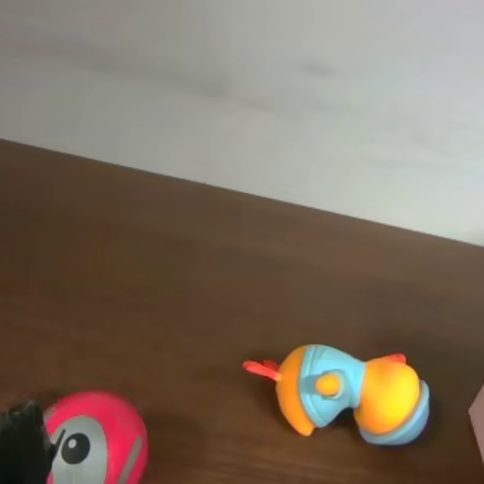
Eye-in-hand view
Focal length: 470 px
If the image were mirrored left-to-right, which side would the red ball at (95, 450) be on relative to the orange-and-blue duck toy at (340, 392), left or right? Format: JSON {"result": "right"}
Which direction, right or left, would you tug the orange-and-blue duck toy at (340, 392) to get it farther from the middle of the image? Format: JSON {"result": "right"}
